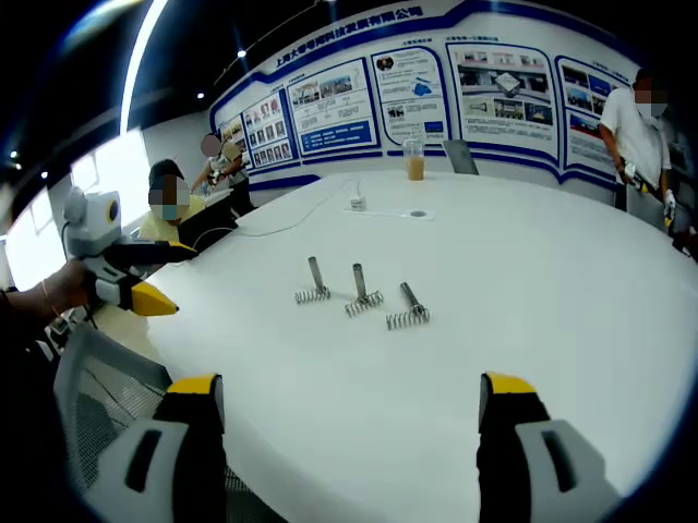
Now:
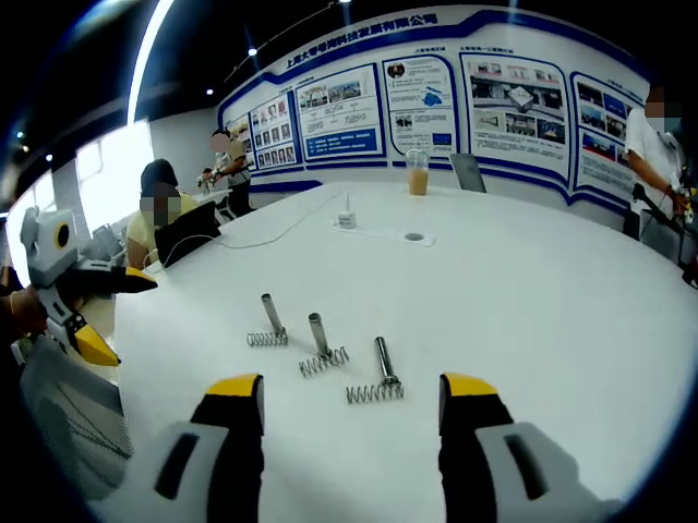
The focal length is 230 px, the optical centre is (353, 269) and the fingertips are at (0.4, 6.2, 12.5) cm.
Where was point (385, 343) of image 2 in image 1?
[408, 286]
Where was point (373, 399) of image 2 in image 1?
[407, 323]
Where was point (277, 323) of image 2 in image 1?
[320, 281]
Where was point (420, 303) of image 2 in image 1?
[431, 261]
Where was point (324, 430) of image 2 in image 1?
[373, 351]
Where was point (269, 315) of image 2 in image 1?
[314, 275]
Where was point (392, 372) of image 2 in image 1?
[418, 303]
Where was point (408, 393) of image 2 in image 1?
[432, 318]
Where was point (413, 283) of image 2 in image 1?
[424, 248]
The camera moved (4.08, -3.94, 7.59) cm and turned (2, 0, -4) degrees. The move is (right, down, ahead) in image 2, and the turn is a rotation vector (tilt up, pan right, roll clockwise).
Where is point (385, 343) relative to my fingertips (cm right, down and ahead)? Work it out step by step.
Same point in image 1: (408, 286)
Lens distortion: small
Without the rotation = (408, 286) rotated by (-2, 0, 4) degrees = (407, 298)
Disparity in y = 298 - 343 = -45 px
Pixels from centre = 298 - 269 = 29 px
Depth = (focal length · move down - pixels from centre · move ahead) / disparity = (230 · (-3.94) - 29 · 7.59) / (-45) = (-906.2 - 220.11) / (-45) = -1126.31 / (-45) = 25.0 cm
Right of the camera ≈ 3.7 cm
Down from the camera ≈ 8.4 cm
Offset = (right, down, depth) - fingertips = (3.7, 8.4, 25.0) - (0.4, 6.2, 12.5) = (3.3, 2.2, 12.5) cm
Between the fingers? no
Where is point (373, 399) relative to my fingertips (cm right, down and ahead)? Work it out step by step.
Same point in image 1: (407, 323)
Lens distortion: too large to triangulate
Depth by eye ≈ 18.6 cm
Right of the camera ≈ 1.9 cm
Down from the camera ≈ 11.9 cm
Offset = (right, down, depth) - fingertips = (1.9, 11.9, 18.6) - (0.4, 6.2, 12.5) = (1.5, 5.7, 6.1) cm
Between the fingers? no
